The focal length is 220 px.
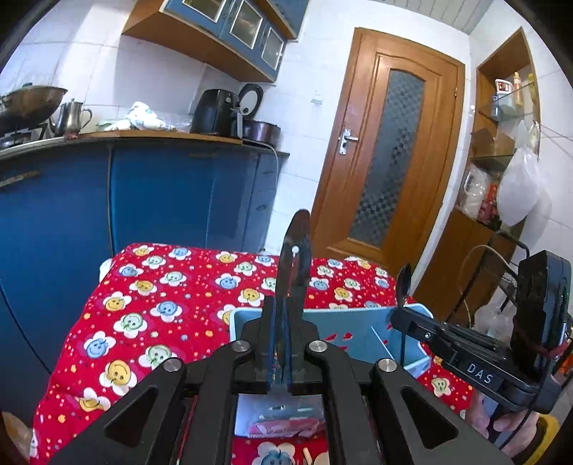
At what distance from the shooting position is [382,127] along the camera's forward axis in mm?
1195

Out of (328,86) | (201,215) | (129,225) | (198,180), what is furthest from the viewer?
(328,86)

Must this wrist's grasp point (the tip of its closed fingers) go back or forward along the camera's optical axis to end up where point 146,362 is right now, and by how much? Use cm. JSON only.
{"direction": "forward", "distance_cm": 4.1}

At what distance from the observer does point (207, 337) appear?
23.1 cm

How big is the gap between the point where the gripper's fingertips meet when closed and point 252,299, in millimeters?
196

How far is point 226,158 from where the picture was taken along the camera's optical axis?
0.881 m

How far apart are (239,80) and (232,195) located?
104.2 centimetres

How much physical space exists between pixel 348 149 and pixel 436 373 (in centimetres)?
138.0

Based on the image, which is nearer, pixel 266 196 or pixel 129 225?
pixel 129 225

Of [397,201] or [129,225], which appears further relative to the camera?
[397,201]

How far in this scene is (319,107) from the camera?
1298mm

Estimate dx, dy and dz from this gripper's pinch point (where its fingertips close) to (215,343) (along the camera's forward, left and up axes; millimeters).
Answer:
(95, 75, -77)

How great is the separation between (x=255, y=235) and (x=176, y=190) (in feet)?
2.834

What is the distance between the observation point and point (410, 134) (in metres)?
1.146

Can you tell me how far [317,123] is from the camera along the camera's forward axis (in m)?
1.345

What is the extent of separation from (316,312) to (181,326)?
171 millimetres

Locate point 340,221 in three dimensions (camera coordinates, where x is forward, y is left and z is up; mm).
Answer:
(1491, -406, 166)

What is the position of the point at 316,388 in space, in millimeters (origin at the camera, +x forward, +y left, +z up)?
(68, -12, -52)

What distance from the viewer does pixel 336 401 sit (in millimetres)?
53

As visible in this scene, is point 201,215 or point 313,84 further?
point 313,84

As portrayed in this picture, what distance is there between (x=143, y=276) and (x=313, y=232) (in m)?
1.366

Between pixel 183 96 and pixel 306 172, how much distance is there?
3.191 feet

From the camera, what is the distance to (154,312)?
23.4 centimetres

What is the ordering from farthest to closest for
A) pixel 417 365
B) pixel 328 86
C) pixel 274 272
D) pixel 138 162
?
pixel 328 86 > pixel 138 162 > pixel 274 272 > pixel 417 365

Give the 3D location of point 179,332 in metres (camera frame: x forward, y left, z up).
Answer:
(0.224, 0.119, -0.101)

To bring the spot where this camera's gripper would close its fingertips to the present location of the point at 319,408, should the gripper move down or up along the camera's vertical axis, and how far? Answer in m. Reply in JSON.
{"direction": "down", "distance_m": 0.072}

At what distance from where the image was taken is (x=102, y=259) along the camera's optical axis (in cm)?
47.1
